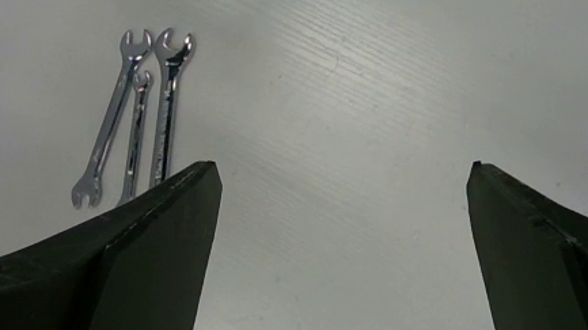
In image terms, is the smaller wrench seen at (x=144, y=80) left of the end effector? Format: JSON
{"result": true}
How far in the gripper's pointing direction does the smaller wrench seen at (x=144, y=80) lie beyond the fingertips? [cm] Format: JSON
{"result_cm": 18.3}
